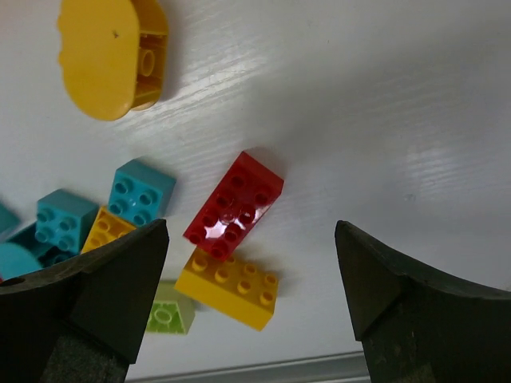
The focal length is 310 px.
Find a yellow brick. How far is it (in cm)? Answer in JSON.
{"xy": [231, 286], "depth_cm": 19.6}
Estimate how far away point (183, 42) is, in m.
0.167
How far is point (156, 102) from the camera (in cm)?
18.2
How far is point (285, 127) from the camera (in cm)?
17.7
